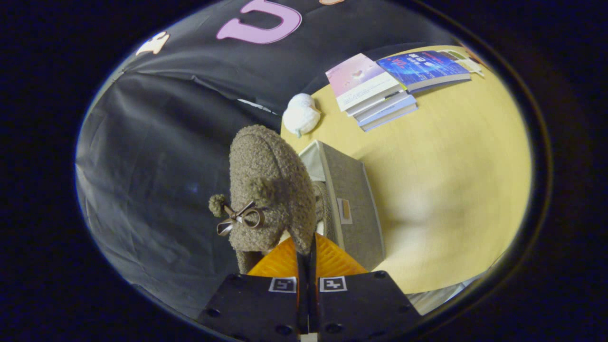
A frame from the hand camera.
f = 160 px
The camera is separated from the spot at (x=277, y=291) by 5.5 centimetres.
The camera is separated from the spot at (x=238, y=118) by 66.8 centimetres.
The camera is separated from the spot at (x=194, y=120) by 51.0 centimetres.
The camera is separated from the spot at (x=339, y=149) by 42.7 centimetres.
